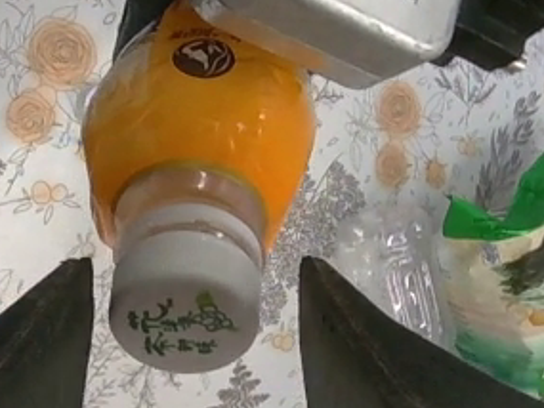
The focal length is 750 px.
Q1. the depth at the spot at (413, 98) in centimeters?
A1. From the lens, the spot at (413, 98) is about 53.9 centimetres away.

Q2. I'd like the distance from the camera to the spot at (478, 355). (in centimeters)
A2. The camera sees the spot at (478, 355) at a depth of 50.1 centimetres.

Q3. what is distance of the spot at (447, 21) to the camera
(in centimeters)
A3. By my estimate, the spot at (447, 21) is 12.6 centimetres from the camera.

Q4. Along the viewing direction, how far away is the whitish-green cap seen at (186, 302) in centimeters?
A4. The depth of the whitish-green cap seen at (186, 302) is 14.1 centimetres.

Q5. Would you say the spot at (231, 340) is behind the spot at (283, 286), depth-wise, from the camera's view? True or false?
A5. false

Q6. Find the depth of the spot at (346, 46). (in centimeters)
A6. The photo places the spot at (346, 46) at a depth of 12.9 centimetres.

